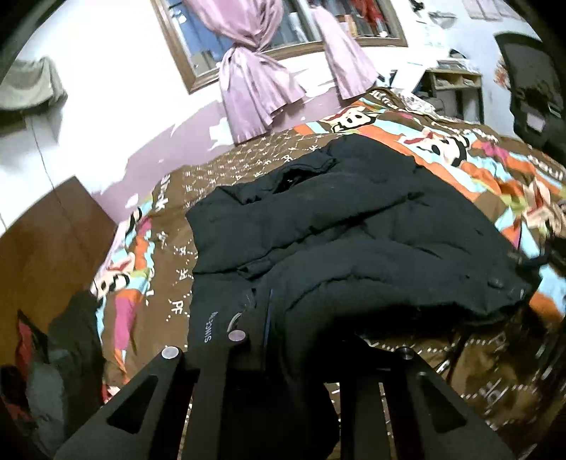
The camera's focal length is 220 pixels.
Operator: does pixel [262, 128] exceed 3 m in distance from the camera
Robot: No
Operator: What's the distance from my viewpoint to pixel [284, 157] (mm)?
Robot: 636
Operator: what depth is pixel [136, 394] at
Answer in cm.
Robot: 4
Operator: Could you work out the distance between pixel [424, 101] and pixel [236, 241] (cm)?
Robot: 136
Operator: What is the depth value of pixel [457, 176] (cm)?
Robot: 33
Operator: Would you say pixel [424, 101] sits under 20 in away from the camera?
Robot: No
